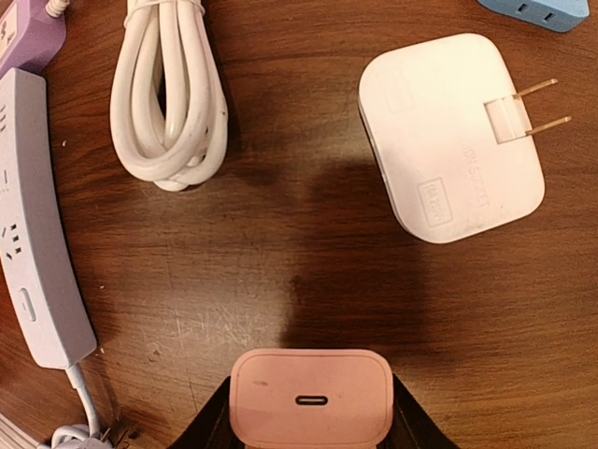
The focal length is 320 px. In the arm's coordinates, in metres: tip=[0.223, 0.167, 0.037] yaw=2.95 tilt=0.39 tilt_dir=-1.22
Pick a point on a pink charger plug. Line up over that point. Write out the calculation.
Pink charger plug: at (311, 398)
Where the gripper would land: (308, 392)
Offset right in the picture ≈ 0.004 m
Offset up in the picture ≈ 0.011 m
Picture right, in the arm's axes = (cos(yaw), sin(yaw)) = (cos(2.95), sin(2.95)) = (-0.982, 0.190)
Picture up, in the arm's axes = (-sin(yaw), cos(yaw)) = (-0.190, -0.982)
Move = offset right × picture right + offset up × picture up = 0.004 × (-0.982, 0.190) + 0.011 × (-0.190, -0.982) = (-0.006, -0.010) m
New position = tip + move = (0.223, 0.167) + (-0.006, -0.010) = (0.217, 0.157) m
Distance to move = √((-0.006)² + (-0.010)²) = 0.012 m
Already lined up (within 0.02 m)? 0.012 < 0.02, so yes
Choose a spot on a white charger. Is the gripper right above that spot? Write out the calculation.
White charger: at (451, 136)
Where the gripper would land: (308, 392)
Offset right in the picture ≈ 0.045 m
Offset up in the picture ≈ 0.080 m
Picture right, in the arm's axes = (cos(yaw), sin(yaw)) = (cos(2.95), sin(2.95)) = (-0.982, 0.190)
Picture up, in the arm's axes = (-sin(yaw), cos(yaw)) = (-0.190, -0.982)
Move = offset right × picture right + offset up × picture up = 0.045 × (-0.982, 0.190) + 0.080 × (-0.190, -0.982) = (-0.059, -0.070) m
New position = tip + move = (0.223, 0.167) + (-0.059, -0.070) = (0.164, 0.097) m
Distance to move = √((-0.059)² + (-0.070)²) = 0.092 m
Lined up (within 0.02 m)? 0.092 ≥ 0.02, so no
